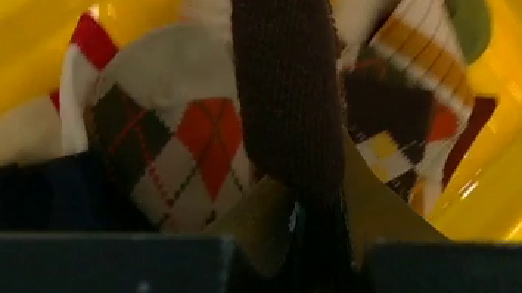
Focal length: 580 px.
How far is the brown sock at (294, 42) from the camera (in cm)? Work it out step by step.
Actual span ≈ 1.6 cm
Endpoints: (233, 48), (336, 39)
Span in pixels = sqrt((336 - 233)^2 + (48 - 39)^2) = 103 px
Depth = focal length * actual span / span in pixels = 580 * 1.6 / 103 = 9.0 cm
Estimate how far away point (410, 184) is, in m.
0.297
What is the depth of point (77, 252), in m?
0.034
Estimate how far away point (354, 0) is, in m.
0.319
